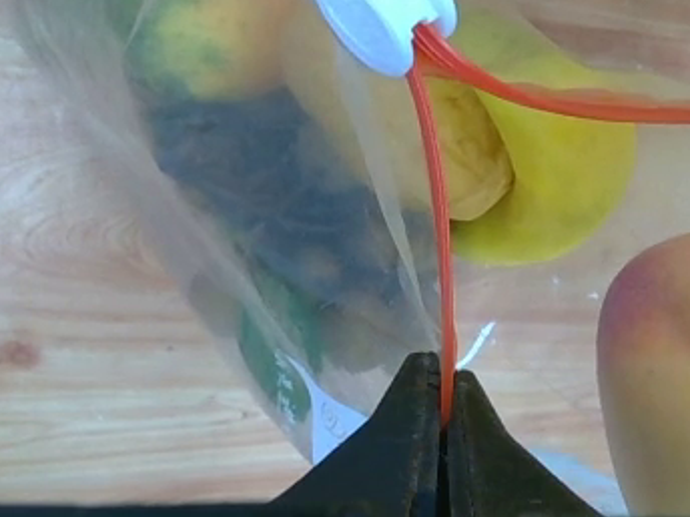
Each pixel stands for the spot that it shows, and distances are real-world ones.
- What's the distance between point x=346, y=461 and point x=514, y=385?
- About 33.1 centimeters apart.
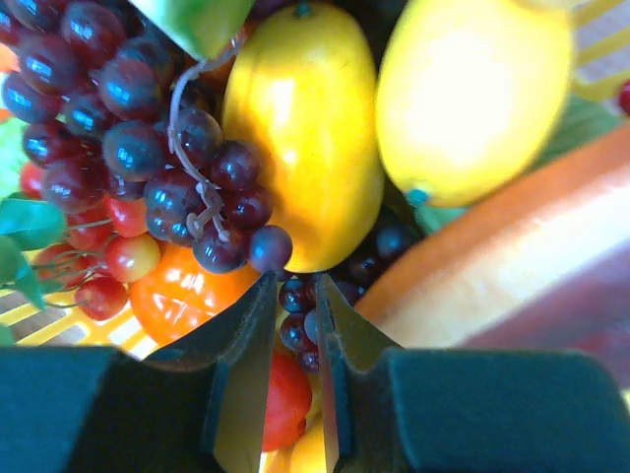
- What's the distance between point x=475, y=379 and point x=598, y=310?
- About 9.2 centimeters apart.
